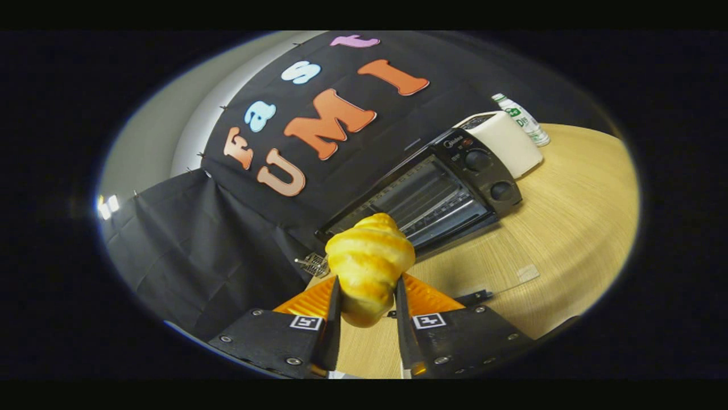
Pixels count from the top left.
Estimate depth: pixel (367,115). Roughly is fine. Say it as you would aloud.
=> twenty-seven inches
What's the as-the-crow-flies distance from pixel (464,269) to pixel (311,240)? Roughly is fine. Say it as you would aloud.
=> forty-four inches
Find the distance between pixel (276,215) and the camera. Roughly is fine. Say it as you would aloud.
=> forty-five inches
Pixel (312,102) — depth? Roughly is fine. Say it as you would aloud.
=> twenty-seven inches
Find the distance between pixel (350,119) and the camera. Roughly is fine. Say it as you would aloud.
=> twenty-eight inches
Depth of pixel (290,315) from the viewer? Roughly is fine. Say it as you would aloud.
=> three inches
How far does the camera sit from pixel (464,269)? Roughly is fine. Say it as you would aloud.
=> ten inches
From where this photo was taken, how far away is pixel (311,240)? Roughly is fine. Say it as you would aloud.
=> forty-eight inches
